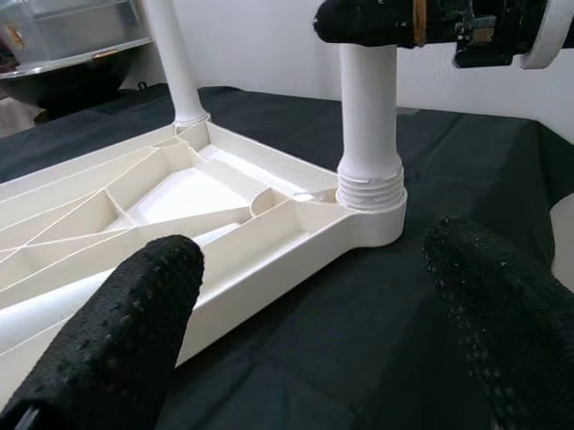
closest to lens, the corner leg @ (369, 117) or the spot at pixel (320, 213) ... The corner leg @ (369, 117)
